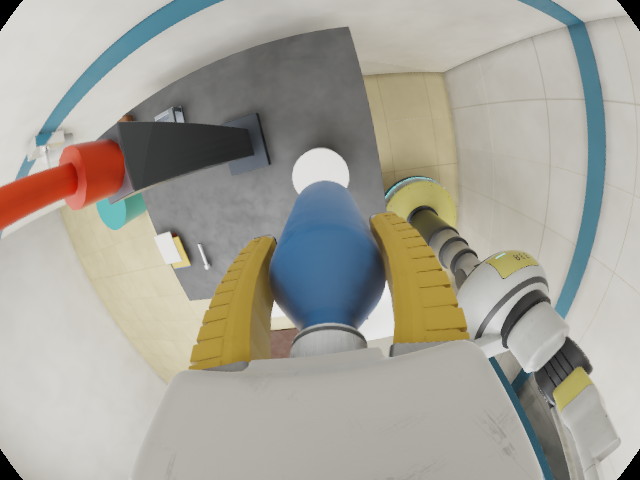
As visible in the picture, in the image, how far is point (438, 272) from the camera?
0.270ft

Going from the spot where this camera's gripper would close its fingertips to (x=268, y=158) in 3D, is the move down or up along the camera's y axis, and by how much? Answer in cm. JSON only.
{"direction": "up", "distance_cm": 17.6}

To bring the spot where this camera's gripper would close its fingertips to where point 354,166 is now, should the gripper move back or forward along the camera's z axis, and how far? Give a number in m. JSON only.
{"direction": "forward", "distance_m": 0.312}

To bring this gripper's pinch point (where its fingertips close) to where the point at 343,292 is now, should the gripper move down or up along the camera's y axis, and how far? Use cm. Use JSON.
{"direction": "down", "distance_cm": 2.1}

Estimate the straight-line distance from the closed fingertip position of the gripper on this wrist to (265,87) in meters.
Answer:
0.424

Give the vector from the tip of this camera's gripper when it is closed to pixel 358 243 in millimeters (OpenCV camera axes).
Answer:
(16, -1, -52)

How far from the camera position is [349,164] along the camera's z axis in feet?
1.572

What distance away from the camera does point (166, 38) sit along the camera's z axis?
0.288 meters

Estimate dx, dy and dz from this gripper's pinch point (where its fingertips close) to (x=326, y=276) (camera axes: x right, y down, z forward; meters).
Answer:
(0.000, 0.014, -0.065)

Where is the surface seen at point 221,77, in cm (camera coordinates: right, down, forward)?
(-22.1, -36.4, 39.3)

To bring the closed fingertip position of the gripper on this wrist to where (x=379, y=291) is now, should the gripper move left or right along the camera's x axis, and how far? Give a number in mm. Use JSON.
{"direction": "right", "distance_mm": 29}

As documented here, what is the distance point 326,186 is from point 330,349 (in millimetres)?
172

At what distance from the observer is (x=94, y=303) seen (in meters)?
1.739

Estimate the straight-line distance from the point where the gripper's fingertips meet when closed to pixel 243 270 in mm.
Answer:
67

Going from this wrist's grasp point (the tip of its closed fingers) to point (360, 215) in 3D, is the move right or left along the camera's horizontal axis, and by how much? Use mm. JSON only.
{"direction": "right", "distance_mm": 27}

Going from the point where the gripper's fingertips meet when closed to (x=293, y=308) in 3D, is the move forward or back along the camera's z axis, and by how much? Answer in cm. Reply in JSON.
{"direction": "back", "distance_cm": 6.3}

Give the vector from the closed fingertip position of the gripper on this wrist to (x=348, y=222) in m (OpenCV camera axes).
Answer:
(0.013, -0.012, -0.038)

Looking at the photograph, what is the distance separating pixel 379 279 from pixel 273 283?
58 millimetres

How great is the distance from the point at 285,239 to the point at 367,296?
0.176 ft

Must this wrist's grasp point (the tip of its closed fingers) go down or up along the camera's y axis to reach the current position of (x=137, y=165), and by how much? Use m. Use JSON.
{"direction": "up", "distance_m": 0.062}
